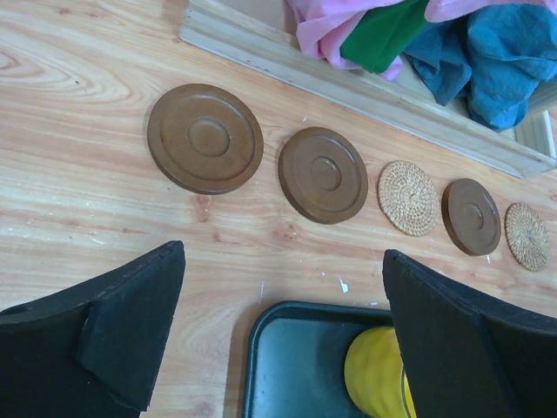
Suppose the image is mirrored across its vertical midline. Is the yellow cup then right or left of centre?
left
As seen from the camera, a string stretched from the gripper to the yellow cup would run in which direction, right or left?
right
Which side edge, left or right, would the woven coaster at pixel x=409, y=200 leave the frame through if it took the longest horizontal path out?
left
